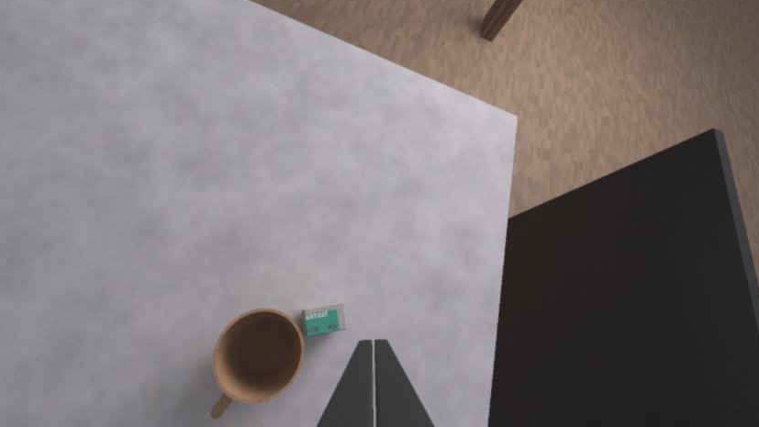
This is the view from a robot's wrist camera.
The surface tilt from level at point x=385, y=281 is 0 deg.
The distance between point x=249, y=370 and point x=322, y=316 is 103 mm.
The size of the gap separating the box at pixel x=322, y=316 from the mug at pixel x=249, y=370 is 6 mm.
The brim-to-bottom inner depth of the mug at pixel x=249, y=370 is 89 mm.
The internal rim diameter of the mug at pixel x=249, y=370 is 69 mm.
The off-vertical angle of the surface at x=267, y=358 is 90 deg.
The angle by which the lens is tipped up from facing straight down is 24 deg.
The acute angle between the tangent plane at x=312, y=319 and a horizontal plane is 0 deg.
